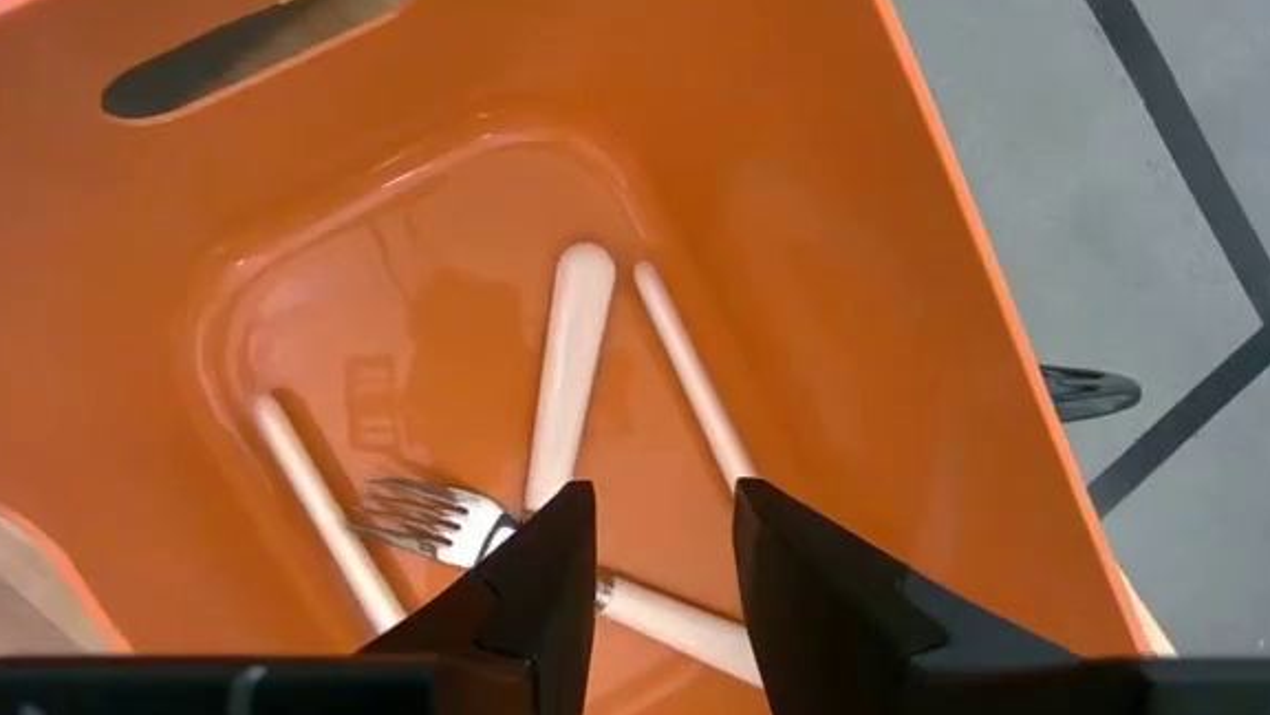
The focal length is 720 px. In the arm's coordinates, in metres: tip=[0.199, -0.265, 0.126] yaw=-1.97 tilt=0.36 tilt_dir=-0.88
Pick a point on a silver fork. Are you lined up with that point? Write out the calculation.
Silver fork: at (442, 521)
Where the gripper would land: (569, 423)
Gap right in the image ≈ -0.040 m
Gap up in the image ≈ -0.030 m
Image right, in the arm's axes = (cos(yaw), sin(yaw)) = (cos(-1.97), sin(-1.97)) = (-0.389, -0.921)
Image up, in the arm's axes = (-sin(yaw), cos(yaw)) = (0.921, -0.389)
Move = gap right · image right + gap up · image up = -0.040 · (-0.389, -0.921) + (-0.030) · (0.921, -0.389) = (-0.012, 0.049) m
Target = tip + move = (0.199, -0.265) + (-0.012, 0.049) = (0.187, -0.216) m
Distance to move = √((-0.012)² + 0.049²) = 0.050 m
Lined up (within 0.02 m)? 0.050 ≥ 0.02, so no
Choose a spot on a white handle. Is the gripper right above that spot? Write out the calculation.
White handle: at (362, 577)
Where the gripper would land: (569, 423)
Gap right in the image ≈ -0.065 m
Gap up in the image ≈ -0.047 m
Image right, in the arm's axes = (cos(yaw), sin(yaw)) = (cos(-1.97), sin(-1.97)) = (-0.389, -0.921)
Image up, in the arm's axes = (-sin(yaw), cos(yaw)) = (0.921, -0.389)
Move = gap right · image right + gap up · image up = -0.065 · (-0.389, -0.921) + (-0.047) · (0.921, -0.389) = (-0.018, 0.078) m
Target = tip + move = (0.199, -0.265) + (-0.018, 0.078) = (0.181, -0.187) m
Distance to move = √((-0.018)² + 0.078²) = 0.080 m
Lined up (within 0.02 m)? 0.080 ≥ 0.02, so no
